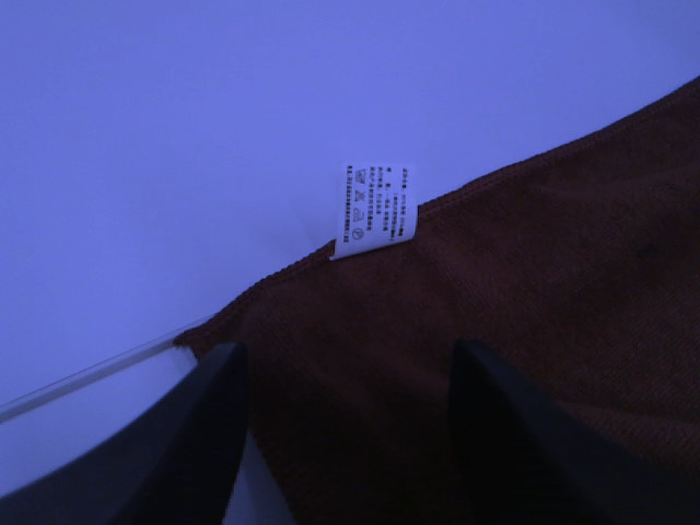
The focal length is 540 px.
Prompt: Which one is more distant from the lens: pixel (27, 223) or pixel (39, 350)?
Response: pixel (27, 223)

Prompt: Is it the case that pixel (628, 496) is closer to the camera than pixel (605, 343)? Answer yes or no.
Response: yes

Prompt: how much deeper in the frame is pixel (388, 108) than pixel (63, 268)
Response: 40 mm

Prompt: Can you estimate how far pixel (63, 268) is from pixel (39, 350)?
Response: 31 mm

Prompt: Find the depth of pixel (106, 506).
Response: 61 mm

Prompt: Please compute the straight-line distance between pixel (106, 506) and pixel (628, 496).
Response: 60 mm

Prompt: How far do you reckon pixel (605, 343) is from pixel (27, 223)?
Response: 210 mm

